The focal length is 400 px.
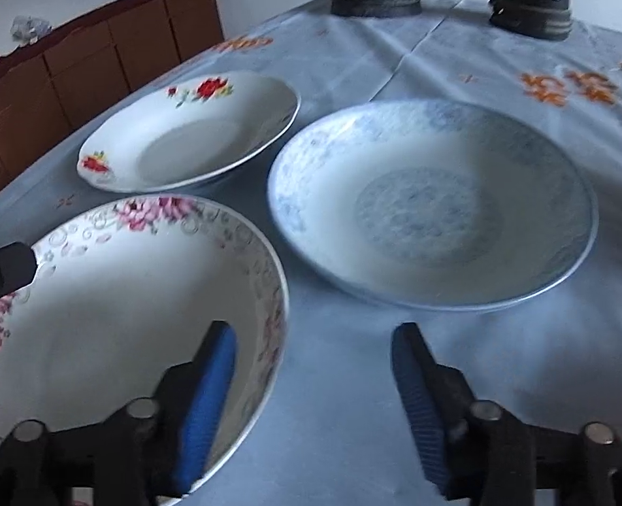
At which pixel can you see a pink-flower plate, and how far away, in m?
(110, 327), 0.185 m

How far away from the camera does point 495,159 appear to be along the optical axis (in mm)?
233

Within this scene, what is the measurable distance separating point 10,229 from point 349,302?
0.283 metres

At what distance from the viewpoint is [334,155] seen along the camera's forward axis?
0.247 metres

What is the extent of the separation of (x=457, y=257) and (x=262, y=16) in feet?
7.803

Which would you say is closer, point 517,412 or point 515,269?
point 517,412

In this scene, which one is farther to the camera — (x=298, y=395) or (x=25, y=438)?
(x=298, y=395)

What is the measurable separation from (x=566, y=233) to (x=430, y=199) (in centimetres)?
8.2

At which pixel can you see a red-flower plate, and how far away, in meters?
[189, 131], 0.319 meters

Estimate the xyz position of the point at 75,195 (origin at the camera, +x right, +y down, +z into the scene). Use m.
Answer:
(-0.191, -0.044, 0.283)

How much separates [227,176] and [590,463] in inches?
9.91

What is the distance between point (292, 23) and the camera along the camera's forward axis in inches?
22.17

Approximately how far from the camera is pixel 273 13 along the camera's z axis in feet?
6.665

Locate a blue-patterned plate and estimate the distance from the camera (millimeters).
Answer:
(430, 203), 222 millimeters

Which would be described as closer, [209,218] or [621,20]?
[209,218]

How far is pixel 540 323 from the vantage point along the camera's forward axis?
0.163 meters

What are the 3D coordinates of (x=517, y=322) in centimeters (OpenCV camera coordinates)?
(9.4, 3.3, 16.5)

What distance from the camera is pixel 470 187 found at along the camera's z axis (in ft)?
0.744

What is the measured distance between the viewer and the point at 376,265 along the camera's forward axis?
0.194m

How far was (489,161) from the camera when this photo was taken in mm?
235
